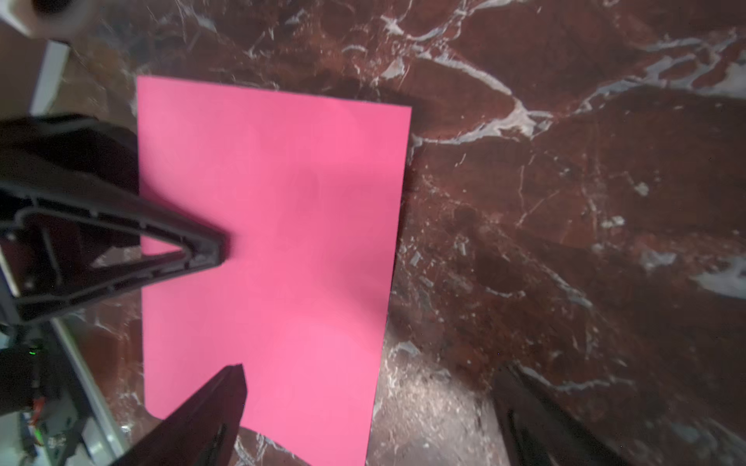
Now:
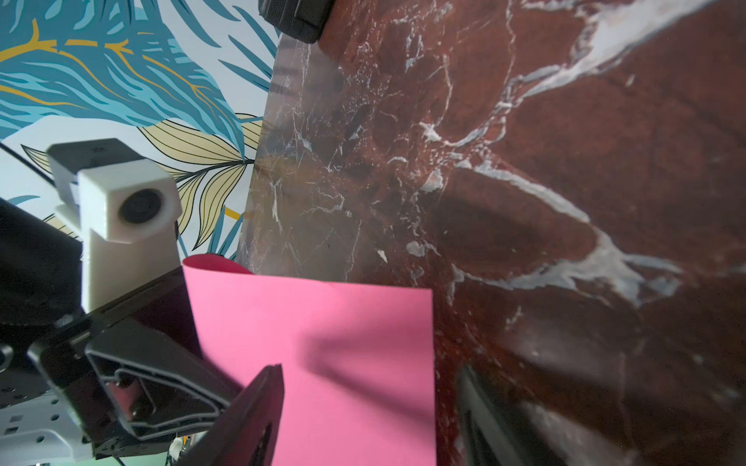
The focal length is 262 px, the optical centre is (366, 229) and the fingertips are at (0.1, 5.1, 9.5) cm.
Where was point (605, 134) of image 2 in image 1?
[523, 40]
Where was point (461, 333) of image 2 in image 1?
[418, 183]
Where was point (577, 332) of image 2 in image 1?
[500, 160]
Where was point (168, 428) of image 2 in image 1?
[88, 298]
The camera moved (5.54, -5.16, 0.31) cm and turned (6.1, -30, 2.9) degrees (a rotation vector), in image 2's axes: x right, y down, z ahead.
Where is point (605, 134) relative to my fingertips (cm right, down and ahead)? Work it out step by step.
Same point in image 1: (523, 40)
Lens distortion: small
With the camera's turn undone = (523, 40) rotated by (-6.1, 30, -2.9) degrees = (774, -44)
Disparity in y = -44 - 134 = -178 px
Pixels from centre = -44 - 229 = -273 px
Depth = (focal length × move down - pixels from centre × move ahead) / disparity = (262 × (-5.16) - (-273) × 0.31) / (-178) = (-1351.92 - (-84.63)) / (-178) = -1267.29 / (-178) = 7.1 cm
Right of the camera ≈ 6.5 cm
Down from the camera ≈ -2.4 cm
Offset = (right, down, depth) - fingertips = (6.5, -2.4, 7.1) - (0.1, 5.1, 9.5) = (6.4, -7.5, -2.4) cm
If I closed now, would that point be between the fingertips? no
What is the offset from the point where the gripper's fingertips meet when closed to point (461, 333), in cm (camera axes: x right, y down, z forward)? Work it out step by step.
Same point in image 1: (418, 183)
Lens distortion: small, but non-square pixels can throw off triangulation
Depth by eye ≈ 10.6 cm
Right of the camera ≈ 3.9 cm
Down from the camera ≈ 3.9 cm
Offset = (right, down, depth) - fingertips = (3.9, 3.9, 10.6) - (0.1, 5.1, 9.5) = (3.8, -1.2, 1.1) cm
If I closed now, would that point be between the fingertips? no
